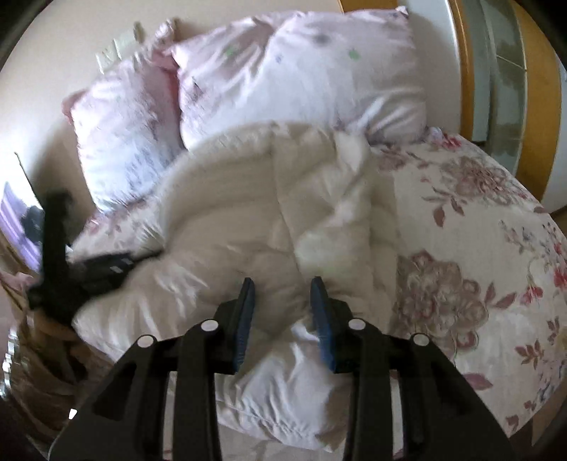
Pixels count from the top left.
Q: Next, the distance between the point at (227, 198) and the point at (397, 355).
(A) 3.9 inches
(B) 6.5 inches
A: (B) 6.5 inches
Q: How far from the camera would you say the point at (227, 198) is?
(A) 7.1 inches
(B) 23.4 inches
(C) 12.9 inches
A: (A) 7.1 inches
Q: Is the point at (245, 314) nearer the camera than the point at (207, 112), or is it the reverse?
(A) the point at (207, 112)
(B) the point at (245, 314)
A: (B) the point at (245, 314)
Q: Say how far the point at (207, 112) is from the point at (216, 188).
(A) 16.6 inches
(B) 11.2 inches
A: (B) 11.2 inches
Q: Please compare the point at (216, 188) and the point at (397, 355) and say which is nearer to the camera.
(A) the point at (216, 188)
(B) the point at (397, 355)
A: (B) the point at (397, 355)
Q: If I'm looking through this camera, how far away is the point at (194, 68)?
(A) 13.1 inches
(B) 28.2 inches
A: (A) 13.1 inches
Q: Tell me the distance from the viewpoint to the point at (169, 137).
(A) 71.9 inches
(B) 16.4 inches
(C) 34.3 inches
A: (B) 16.4 inches
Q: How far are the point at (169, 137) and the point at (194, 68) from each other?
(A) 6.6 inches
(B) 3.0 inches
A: (A) 6.6 inches
